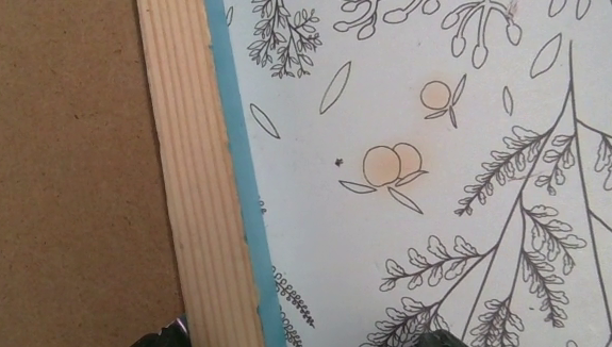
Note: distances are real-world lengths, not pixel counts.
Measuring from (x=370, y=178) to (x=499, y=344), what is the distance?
0.046m

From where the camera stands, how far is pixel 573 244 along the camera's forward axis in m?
0.101

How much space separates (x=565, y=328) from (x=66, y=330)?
11.2cm

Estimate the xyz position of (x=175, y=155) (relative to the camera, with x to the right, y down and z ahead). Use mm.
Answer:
(-29, -4, 102)

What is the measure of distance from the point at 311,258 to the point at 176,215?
0.032 metres

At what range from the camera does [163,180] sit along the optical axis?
10.5cm

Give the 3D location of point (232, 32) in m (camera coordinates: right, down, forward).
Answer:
(-0.018, -0.035, 0.115)

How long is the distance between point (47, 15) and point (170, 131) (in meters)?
0.045

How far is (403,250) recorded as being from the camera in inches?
4.12

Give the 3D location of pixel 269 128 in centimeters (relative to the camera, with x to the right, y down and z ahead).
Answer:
(-0.9, -1.1, 11.1)

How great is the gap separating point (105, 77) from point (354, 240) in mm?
70

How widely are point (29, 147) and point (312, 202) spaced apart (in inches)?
2.73

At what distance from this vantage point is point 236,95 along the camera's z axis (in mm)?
111

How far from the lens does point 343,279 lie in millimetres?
105

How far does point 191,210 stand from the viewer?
0.328ft

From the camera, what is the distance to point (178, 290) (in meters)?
0.101

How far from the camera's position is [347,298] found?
4.12 inches

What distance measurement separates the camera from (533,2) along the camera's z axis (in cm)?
10.8
